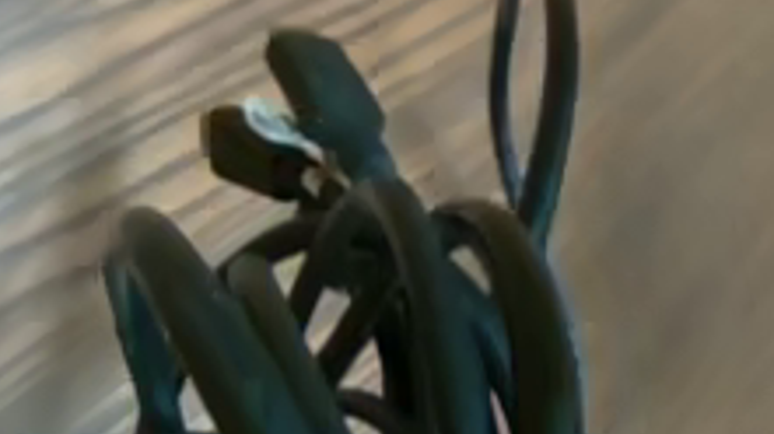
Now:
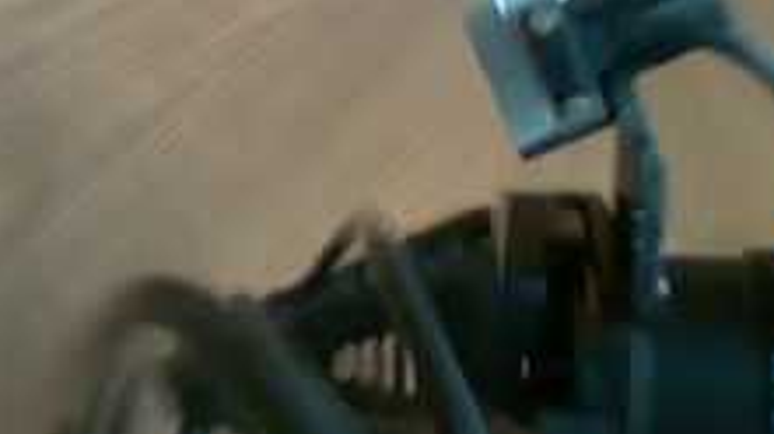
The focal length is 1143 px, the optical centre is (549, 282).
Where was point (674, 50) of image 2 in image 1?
moved
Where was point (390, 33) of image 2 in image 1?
out of view
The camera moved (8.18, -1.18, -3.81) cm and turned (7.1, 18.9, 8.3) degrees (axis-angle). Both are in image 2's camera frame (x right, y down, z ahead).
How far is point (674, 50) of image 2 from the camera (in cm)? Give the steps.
Same point in image 1: it moved, so can't triangulate
Depth ≈ 23.4 cm
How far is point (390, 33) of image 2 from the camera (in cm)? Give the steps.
Same point in image 1: out of view, so can't triangulate
Depth ≈ 62.6 cm
